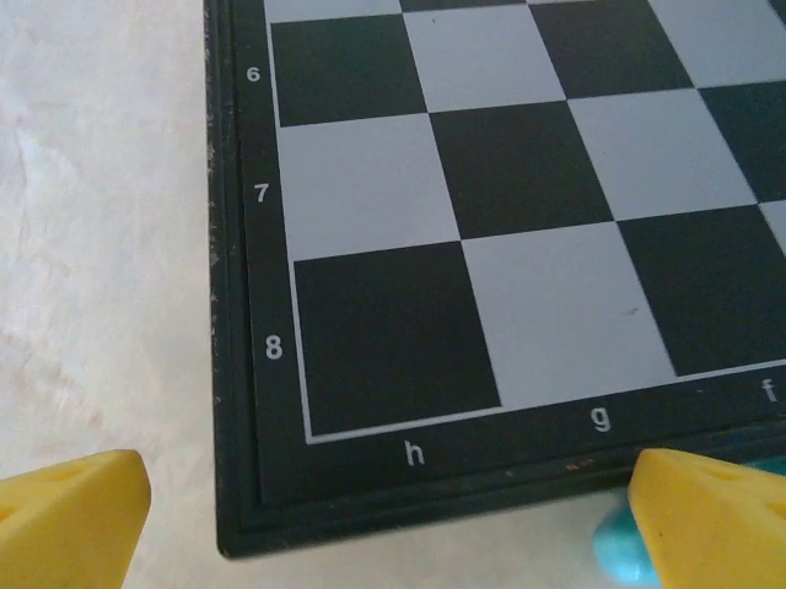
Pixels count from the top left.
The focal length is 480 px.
To line the gripper up with the board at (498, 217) in its own frame, it must move 3.8 cm up.
The approach depth from the fingertips to the board is about 4.5 cm.
Relative to my fingers, the board is on my right.
